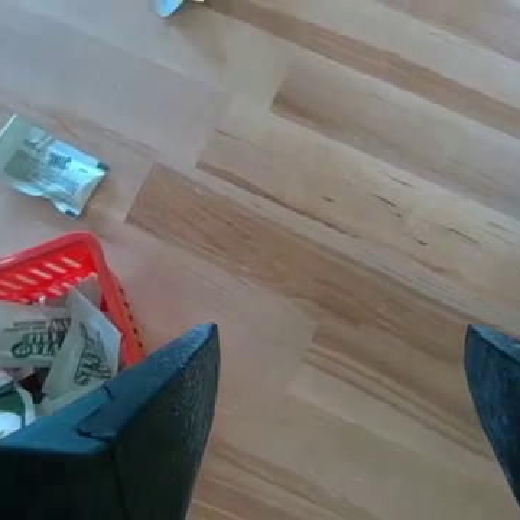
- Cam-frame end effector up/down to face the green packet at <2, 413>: down
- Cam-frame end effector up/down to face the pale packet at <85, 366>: down
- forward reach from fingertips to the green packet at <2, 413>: 6.8 cm
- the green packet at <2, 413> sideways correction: left: 14.0 cm
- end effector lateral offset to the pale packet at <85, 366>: left: 11.0 cm
